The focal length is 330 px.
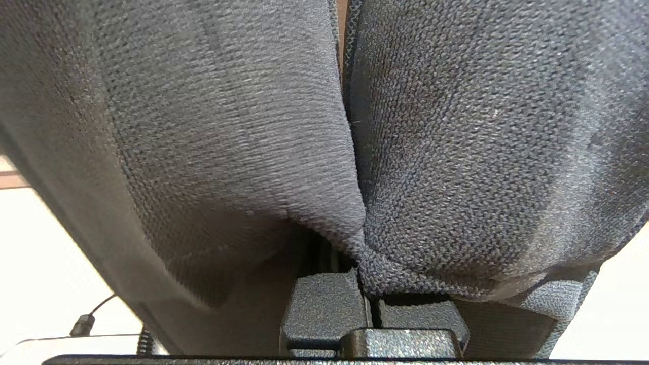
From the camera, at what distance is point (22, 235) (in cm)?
87.1

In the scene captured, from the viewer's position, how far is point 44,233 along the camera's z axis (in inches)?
34.32

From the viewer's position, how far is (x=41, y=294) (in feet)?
2.499

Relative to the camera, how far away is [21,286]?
77.6 cm

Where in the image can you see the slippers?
(456,152)

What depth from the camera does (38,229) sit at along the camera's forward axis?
88.2cm
